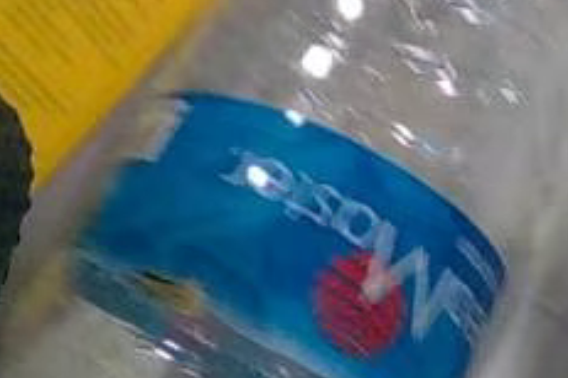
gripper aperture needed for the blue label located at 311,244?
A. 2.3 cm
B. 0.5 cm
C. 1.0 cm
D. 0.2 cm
A.
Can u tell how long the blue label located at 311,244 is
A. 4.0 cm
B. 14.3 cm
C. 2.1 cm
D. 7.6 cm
A.
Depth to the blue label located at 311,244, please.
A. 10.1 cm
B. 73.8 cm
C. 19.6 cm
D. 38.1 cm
A.
